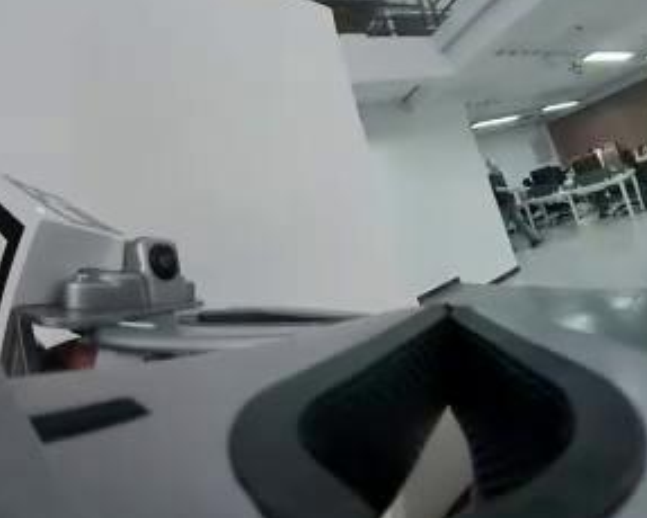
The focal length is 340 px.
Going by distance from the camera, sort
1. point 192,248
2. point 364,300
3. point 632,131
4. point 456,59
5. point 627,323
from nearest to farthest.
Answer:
point 192,248, point 364,300, point 627,323, point 456,59, point 632,131

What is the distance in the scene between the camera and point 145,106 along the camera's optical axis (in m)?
0.926

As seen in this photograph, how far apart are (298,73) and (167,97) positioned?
0.439m

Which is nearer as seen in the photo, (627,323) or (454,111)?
(627,323)

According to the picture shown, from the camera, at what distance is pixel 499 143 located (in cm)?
490.1

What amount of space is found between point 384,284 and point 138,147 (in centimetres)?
82.0

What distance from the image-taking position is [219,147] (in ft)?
3.264

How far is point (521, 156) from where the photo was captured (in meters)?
4.869

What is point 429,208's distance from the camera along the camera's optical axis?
4.112 meters

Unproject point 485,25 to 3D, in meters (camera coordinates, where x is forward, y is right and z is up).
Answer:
(2.186, 1.274, 1.954)

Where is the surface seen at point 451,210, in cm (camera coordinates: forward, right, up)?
(416.0, 160.9, 57.3)

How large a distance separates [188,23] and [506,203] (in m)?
5.078

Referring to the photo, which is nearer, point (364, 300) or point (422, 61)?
point (364, 300)

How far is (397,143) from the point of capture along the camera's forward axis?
4050mm

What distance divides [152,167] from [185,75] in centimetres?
30.2

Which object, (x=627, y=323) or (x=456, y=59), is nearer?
(x=627, y=323)

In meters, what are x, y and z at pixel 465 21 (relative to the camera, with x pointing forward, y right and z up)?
(2.310, 1.134, 2.067)

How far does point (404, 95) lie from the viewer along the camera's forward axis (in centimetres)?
391.2

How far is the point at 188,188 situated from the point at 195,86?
1.022 feet

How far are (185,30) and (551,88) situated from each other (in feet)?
17.722

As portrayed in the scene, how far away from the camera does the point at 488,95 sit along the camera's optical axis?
14.021 ft

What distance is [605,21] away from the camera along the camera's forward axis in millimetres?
2125

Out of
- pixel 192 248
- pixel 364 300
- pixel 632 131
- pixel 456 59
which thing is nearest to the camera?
pixel 192 248
